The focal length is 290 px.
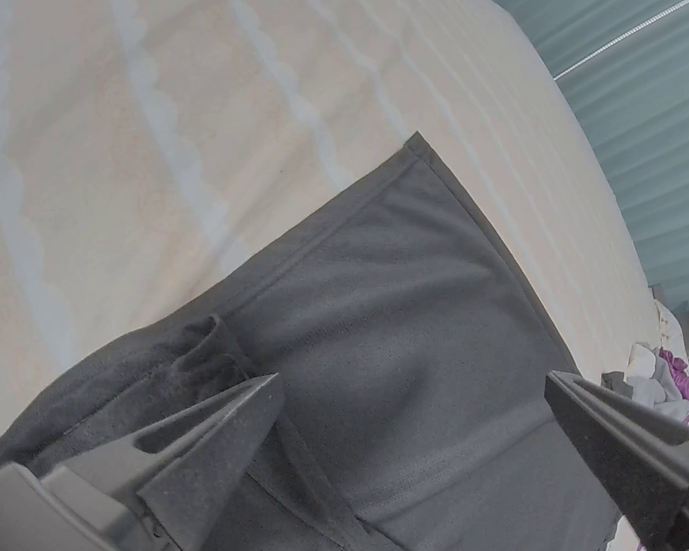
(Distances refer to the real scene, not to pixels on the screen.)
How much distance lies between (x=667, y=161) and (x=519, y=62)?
1.07 m

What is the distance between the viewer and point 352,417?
0.435ft

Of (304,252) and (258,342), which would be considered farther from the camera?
(304,252)

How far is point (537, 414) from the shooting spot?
0.20 metres

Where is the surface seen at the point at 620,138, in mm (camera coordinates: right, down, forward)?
(1246, -617, 832)

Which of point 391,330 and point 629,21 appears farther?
point 629,21

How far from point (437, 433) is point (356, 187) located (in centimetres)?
15.2

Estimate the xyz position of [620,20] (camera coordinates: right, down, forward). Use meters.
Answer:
(1.113, -1.089, 0.550)

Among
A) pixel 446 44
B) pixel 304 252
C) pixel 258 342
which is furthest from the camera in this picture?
pixel 446 44

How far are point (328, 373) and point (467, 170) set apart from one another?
8.23 inches

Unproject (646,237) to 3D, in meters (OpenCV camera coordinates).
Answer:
(1.519, -0.154, 0.942)

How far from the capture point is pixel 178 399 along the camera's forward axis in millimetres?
101

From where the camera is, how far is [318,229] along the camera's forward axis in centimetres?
14.8

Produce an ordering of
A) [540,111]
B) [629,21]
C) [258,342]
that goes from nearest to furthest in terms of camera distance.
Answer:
[258,342] → [540,111] → [629,21]

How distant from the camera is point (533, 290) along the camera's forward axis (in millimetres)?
239

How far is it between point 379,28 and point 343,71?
10.7cm

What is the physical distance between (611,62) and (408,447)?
1.60m

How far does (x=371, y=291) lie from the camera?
0.502 ft

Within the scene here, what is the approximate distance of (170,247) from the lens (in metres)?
0.11

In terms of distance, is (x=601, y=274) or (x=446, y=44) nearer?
(x=446, y=44)

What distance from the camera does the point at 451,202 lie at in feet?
0.66

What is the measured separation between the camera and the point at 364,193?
166 mm

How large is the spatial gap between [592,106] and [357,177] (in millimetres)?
1485
